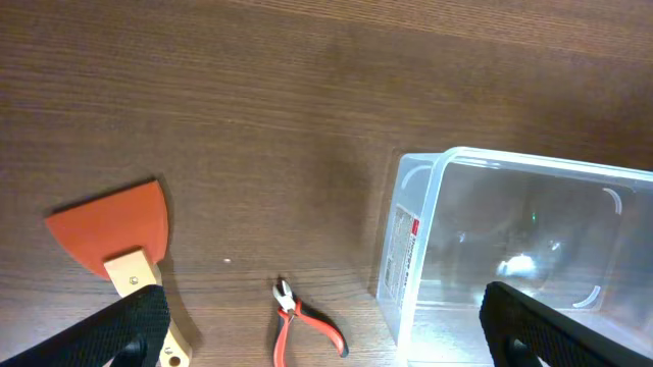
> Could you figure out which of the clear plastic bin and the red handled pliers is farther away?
The clear plastic bin
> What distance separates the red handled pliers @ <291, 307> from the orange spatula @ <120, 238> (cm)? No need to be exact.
17 cm
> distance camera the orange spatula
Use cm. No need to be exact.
29 cm
